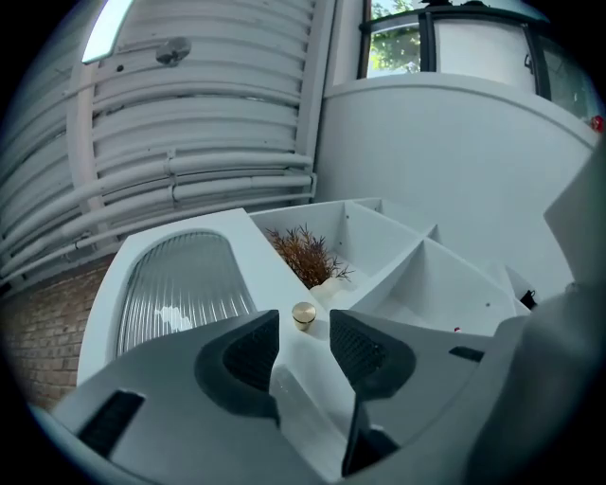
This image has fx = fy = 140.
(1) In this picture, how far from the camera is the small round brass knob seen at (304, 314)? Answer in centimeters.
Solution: 11.5 cm
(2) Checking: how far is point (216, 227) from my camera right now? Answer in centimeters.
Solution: 25.1 cm
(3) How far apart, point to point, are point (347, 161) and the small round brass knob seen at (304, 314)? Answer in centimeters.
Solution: 117.0 cm
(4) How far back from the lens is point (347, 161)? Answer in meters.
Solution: 1.018 m
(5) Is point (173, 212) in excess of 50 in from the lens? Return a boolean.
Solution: False
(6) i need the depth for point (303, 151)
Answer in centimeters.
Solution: 124.3 cm
